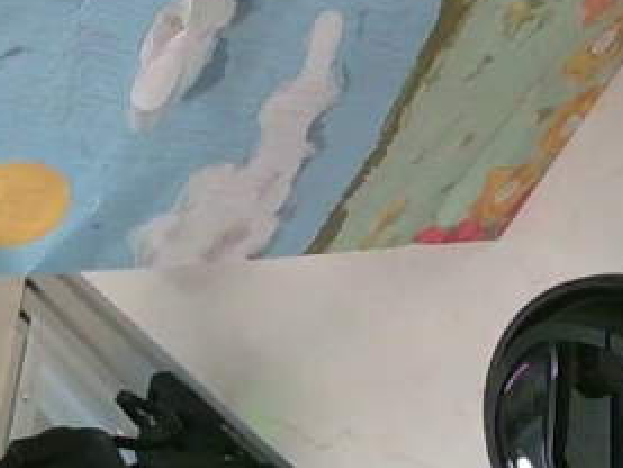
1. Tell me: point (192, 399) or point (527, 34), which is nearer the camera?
Point (527, 34)
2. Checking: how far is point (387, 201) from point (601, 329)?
0.109 meters
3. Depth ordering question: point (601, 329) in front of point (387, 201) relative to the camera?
Yes
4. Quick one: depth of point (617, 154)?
0.363 meters
